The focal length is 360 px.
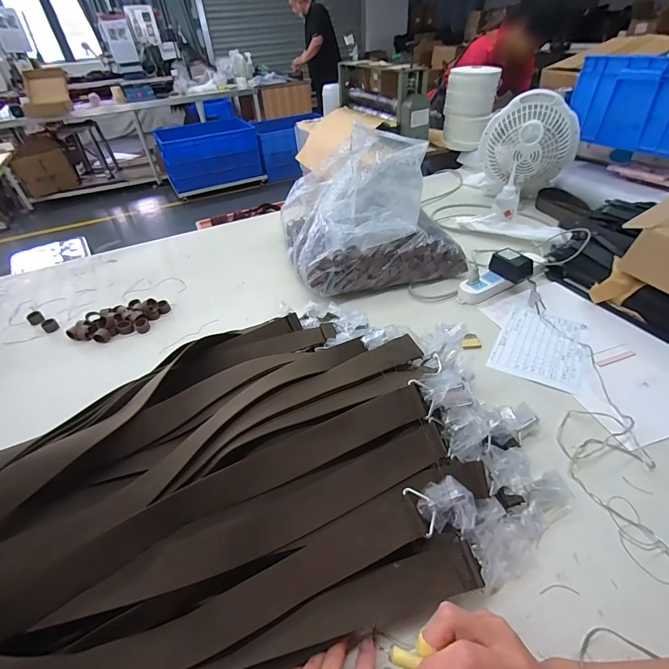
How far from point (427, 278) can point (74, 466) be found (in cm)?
70.3

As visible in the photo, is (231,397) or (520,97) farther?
(520,97)

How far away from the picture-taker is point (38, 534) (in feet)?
1.17

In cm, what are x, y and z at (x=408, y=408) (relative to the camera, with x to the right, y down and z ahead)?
(8.5, 8.6, 41.7)

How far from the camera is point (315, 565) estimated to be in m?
0.37

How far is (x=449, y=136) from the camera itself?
1.42 m

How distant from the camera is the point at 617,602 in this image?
0.36 meters

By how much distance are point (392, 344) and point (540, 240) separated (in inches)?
24.88

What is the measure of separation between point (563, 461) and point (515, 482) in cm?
10.7

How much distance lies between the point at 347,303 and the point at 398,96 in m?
0.98

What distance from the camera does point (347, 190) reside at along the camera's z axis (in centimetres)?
84.0

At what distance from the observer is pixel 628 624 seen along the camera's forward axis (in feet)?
1.14

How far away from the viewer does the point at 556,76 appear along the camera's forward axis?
47.47 inches

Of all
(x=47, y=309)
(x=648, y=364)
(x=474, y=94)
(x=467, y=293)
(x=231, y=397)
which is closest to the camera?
(x=231, y=397)

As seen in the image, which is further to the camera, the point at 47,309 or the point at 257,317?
the point at 47,309

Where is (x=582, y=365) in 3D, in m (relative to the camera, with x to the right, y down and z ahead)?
(0.415, 0.051, 0.604)

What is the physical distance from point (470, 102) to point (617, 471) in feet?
4.42

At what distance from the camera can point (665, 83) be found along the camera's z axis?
0.87 metres

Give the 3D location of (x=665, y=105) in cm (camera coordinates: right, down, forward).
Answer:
(81.5, -56.3, 88.8)

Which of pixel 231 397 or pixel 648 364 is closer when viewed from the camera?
pixel 231 397

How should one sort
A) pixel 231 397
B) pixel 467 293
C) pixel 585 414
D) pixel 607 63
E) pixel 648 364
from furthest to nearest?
pixel 607 63, pixel 467 293, pixel 648 364, pixel 585 414, pixel 231 397

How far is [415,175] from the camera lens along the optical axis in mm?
679

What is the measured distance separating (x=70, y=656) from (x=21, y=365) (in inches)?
23.22
